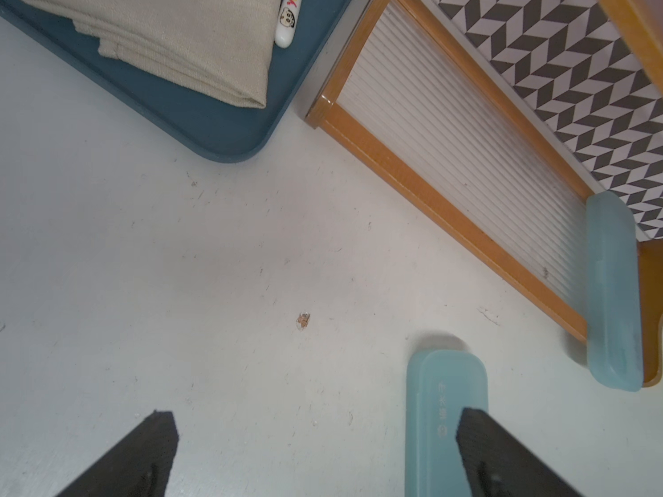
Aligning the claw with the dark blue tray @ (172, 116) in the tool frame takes 91 millimeters left and 71 millimeters up.
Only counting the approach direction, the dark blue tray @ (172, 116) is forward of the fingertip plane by 163 millimeters.
